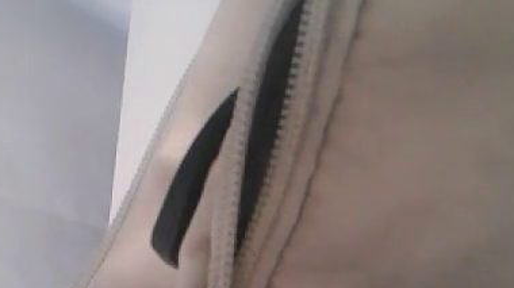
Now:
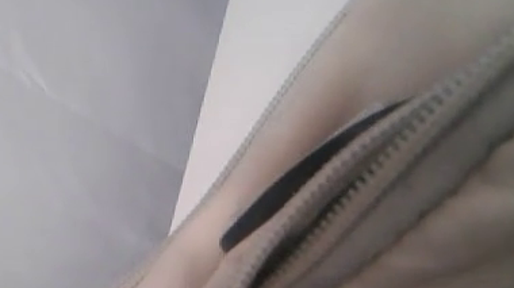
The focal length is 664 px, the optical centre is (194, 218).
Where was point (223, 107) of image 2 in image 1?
[133, 163]
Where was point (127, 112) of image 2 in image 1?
[41, 184]
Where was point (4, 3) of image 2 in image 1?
out of view
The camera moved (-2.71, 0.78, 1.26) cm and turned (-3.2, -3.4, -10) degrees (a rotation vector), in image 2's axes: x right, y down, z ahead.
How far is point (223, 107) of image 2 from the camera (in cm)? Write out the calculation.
Match in image 1: (133, 163)
Lens distortion: small
Without the rotation = (133, 163) rotated by (3.2, 3.4, 10) degrees = (186, 119)
Shift in x = 186 - 223 = -37 px
Pixels from centre = 186 - 194 = -8 px
Depth = (focal length * move right - pixels from centre * move ahead) / shift = (664 * (-2.71) - (-8) * 1.26) / (-37) = (-1799.44 - (-10.08)) / (-37) = -1789.36 / (-37) = 48.4 cm
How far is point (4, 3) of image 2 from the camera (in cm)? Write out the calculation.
Match in image 1: out of view, so can't triangulate
Depth ≈ 42.7 cm
